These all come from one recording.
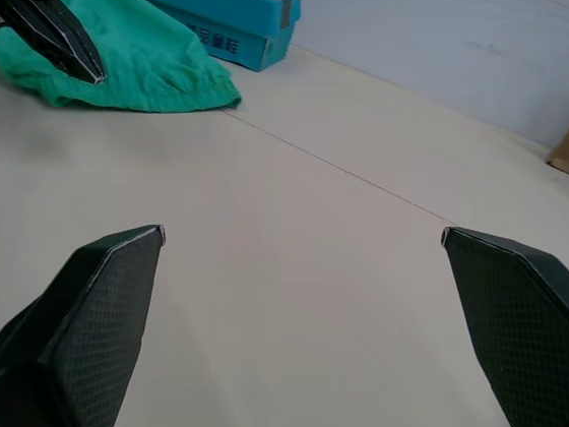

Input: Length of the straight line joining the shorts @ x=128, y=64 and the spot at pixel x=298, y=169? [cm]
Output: approximately 18.9 cm
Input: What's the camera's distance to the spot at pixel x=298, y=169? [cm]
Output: approximately 34.2 cm
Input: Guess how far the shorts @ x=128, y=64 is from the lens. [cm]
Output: approximately 37.2 cm
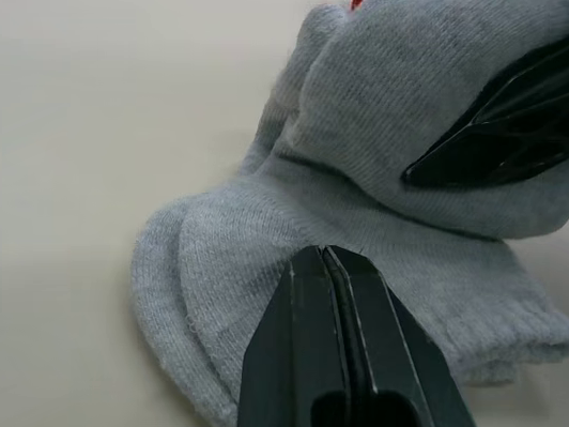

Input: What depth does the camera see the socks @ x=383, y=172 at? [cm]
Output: approximately 11.0 cm
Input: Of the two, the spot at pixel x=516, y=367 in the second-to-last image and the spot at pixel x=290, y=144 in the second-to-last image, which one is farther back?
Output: the spot at pixel x=290, y=144 in the second-to-last image
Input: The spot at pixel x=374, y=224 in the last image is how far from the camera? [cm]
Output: approximately 11.9 cm
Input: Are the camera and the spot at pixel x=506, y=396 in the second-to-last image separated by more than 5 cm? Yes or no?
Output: yes
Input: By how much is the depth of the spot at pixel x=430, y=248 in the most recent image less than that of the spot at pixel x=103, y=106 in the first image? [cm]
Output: 22.2 cm
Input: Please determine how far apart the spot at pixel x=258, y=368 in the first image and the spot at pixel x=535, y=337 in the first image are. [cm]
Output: approximately 12.7 cm
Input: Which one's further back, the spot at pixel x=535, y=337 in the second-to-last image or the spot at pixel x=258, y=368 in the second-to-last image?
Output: the spot at pixel x=258, y=368 in the second-to-last image
